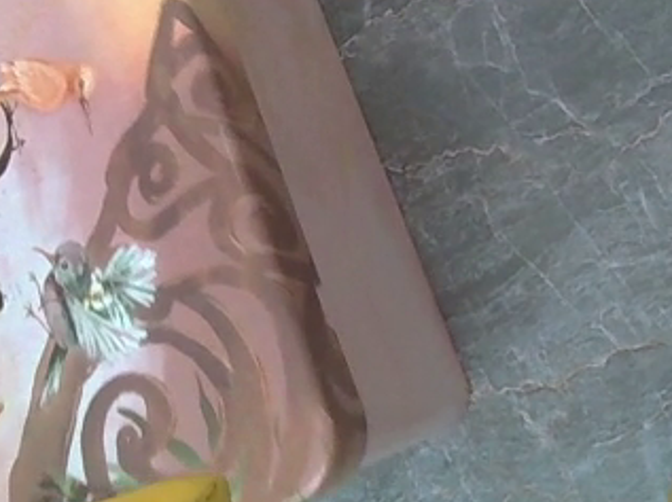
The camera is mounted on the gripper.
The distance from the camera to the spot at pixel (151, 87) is 19.2 centimeters.
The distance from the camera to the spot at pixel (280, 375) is 17.2 centimeters.
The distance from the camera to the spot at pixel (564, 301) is 22.6 centimeters.
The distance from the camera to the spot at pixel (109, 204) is 19.6 centimeters.
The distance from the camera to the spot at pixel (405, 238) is 24.6 centimeters.
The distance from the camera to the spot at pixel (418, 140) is 25.0 centimeters.
